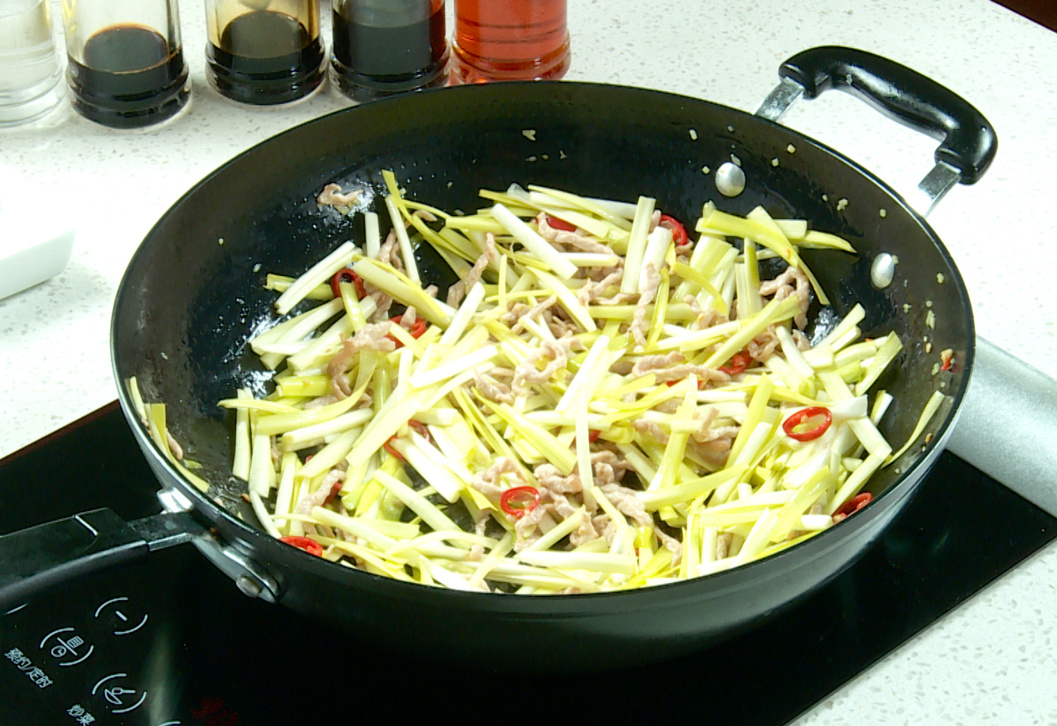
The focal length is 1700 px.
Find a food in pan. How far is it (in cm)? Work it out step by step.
Location: (558, 394)
Opposite edges: (146, 414), (939, 401)
Apparent span = sqrt((939 - 146)^2 + (414 - 401)^2) = 793 px
Real span: about 32.3 cm
Depth = focal length * real span / apparent span = 1700 * 32.3 / 793 = 69.2 cm
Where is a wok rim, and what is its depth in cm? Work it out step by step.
Location: (560, 608)
Opposite edges: (116, 366), (966, 385)
Apparent span = sqrt((966 - 116)^2 + (385 - 366)^2) = 850 px
Real span: about 27.4 cm
Depth = focal length * real span / apparent span = 1700 * 27.4 / 850 = 54.8 cm
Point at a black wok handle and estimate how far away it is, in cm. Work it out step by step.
Location: (901, 101)
Opposite edges: (801, 52), (996, 149)
Apparent span = sqrt((996 - 801)^2 + (149 - 52)^2) = 218 px
Real span: about 9.0 cm
Depth = focal length * real span / apparent span = 1700 * 9.0 / 218 = 70.2 cm
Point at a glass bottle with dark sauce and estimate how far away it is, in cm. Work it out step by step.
Location: (128, 76)
Opposite edges: (66, 75), (186, 78)
Apparent span = sqrt((186 - 66)^2 + (78 - 75)^2) = 120 px
Real span: about 5.7 cm
Depth = focal length * real span / apparent span = 1700 * 5.7 / 120 = 80.8 cm
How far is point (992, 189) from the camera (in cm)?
81.3
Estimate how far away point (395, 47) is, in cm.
81.6
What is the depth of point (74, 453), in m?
0.67
